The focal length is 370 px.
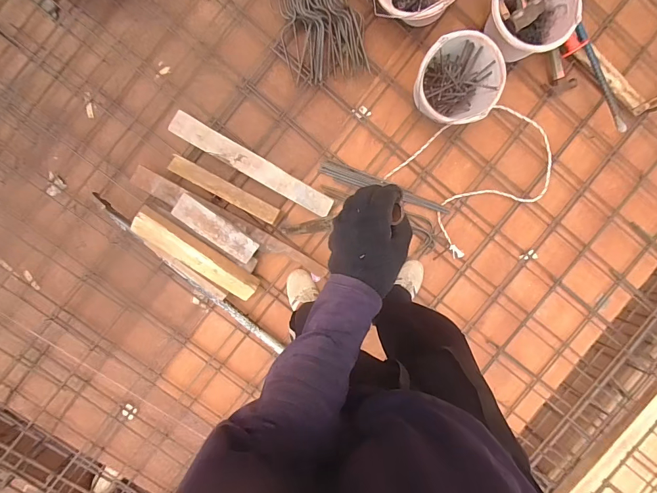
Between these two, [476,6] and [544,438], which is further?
[544,438]

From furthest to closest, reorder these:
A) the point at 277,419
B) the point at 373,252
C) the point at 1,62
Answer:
1. the point at 1,62
2. the point at 373,252
3. the point at 277,419

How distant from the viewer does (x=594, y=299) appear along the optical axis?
4.258ft

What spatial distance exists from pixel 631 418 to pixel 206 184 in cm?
165.2

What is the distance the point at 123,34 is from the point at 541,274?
1579 millimetres

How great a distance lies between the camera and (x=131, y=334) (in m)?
1.244

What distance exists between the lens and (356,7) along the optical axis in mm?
1184

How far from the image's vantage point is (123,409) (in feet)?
4.069

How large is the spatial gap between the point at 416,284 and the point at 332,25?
0.847 meters

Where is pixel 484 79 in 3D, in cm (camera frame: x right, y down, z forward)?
(46.9, -50.2, 111.2)

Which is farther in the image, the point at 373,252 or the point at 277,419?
the point at 373,252

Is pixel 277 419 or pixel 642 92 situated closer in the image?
pixel 277 419

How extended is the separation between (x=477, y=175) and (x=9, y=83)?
5.021 ft

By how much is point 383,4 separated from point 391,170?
480 mm

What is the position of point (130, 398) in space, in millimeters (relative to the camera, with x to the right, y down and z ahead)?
(-664, 510, 1242)

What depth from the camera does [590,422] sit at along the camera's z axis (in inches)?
52.46

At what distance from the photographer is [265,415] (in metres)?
0.342

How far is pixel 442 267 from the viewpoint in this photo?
4.094ft

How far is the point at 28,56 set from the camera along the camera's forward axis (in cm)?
114.8

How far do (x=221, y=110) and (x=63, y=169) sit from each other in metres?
0.544

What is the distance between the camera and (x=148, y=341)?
4.067 feet

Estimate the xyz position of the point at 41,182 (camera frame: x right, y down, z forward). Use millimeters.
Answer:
(-903, -202, 1166)

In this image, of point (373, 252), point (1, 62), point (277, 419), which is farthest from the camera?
point (1, 62)
